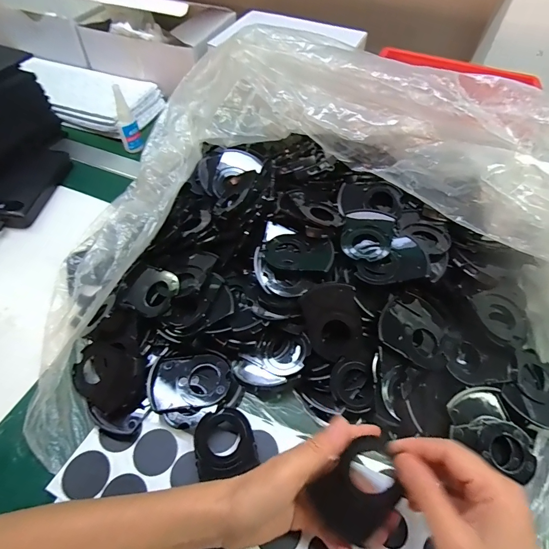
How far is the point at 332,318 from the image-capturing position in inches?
14.45

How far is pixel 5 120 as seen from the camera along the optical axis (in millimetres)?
526

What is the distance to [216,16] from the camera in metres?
0.73

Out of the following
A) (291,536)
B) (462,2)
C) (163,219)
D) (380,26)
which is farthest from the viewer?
(380,26)

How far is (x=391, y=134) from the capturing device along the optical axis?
17.65 inches

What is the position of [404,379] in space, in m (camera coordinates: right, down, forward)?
(0.128, 0.103, 0.352)

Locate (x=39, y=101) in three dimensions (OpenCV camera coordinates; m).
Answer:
(-0.382, -0.281, 0.580)

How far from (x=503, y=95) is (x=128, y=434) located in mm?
517

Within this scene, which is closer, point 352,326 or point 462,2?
point 352,326

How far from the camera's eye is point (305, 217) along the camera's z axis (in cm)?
40.2

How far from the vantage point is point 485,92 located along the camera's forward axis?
0.39 m

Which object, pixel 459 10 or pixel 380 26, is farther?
pixel 380 26

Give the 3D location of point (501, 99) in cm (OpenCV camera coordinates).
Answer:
(24.3, -18.8, 38.2)

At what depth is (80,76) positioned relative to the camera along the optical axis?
0.68m

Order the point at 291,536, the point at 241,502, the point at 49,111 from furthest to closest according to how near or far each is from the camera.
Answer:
the point at 49,111 → the point at 291,536 → the point at 241,502

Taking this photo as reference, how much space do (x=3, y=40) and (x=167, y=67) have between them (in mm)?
384

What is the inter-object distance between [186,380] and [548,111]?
1.454ft

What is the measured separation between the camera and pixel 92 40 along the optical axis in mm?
675

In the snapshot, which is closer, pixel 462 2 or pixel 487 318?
pixel 487 318

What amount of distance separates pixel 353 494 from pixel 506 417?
0.18 metres

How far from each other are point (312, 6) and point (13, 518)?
1.82 meters

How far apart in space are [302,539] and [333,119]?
45.9cm

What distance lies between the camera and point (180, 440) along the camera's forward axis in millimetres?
341
